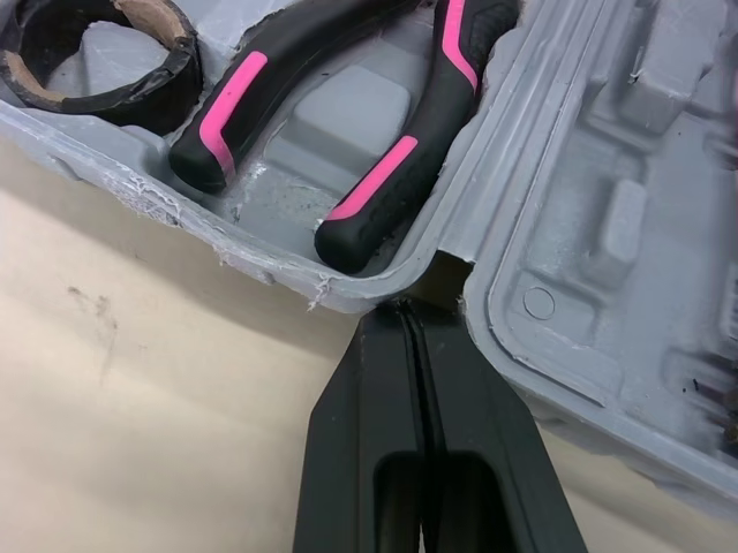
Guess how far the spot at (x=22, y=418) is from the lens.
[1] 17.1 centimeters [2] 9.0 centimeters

2

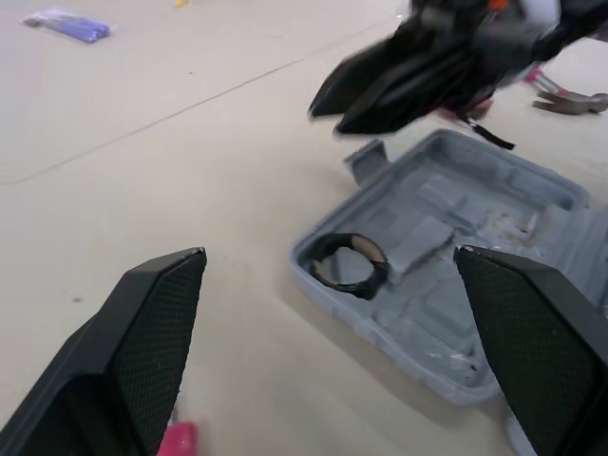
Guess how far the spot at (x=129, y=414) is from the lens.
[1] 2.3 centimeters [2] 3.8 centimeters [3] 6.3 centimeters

3

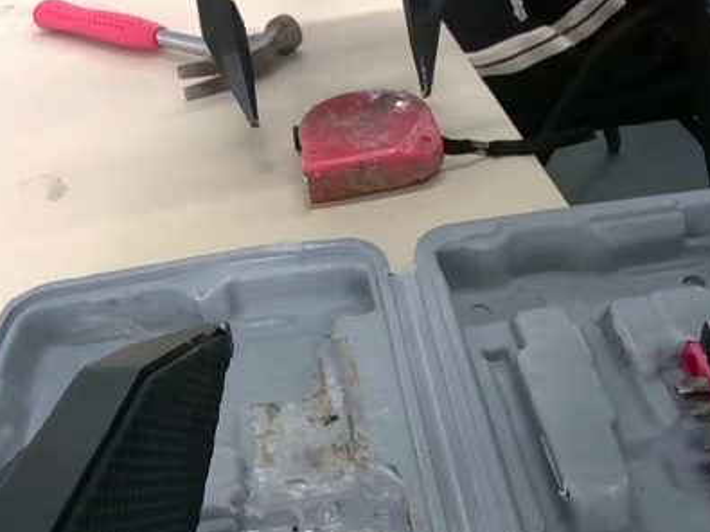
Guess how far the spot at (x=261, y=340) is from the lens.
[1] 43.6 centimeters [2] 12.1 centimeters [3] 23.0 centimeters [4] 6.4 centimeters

3

